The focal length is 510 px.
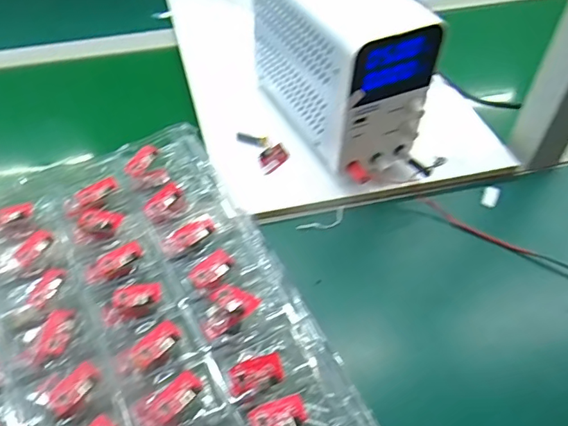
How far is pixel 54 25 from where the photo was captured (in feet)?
2.684

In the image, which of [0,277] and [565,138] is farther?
[565,138]

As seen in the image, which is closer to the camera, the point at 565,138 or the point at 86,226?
the point at 86,226

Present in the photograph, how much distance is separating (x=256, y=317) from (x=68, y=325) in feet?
0.469

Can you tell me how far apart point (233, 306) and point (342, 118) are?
0.193m

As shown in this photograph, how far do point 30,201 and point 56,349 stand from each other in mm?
164

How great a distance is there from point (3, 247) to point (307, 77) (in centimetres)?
31.2

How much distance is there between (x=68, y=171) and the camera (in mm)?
489

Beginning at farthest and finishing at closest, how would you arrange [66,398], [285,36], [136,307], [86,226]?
[285,36]
[86,226]
[136,307]
[66,398]

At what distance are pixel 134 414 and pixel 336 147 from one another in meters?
0.285

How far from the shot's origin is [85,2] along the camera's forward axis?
823 mm

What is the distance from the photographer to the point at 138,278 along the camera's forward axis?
0.402m

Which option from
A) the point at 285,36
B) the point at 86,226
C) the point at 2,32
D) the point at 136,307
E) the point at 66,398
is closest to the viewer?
the point at 66,398

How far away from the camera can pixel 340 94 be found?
1.442 feet

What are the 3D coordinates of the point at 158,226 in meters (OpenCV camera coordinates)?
(-0.110, 0.011, 0.436)

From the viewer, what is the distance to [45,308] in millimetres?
383

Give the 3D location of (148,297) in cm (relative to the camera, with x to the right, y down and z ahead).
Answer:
(-10.6, 6.6, 38.8)

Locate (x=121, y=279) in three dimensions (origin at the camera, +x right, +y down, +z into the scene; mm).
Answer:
(-132, 54, 402)

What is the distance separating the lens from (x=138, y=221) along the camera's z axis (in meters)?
0.440

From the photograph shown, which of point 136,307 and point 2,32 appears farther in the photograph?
point 2,32

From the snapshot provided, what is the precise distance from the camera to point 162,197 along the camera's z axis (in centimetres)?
45.1

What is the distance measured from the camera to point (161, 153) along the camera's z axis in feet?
1.577

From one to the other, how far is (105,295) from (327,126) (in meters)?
0.249
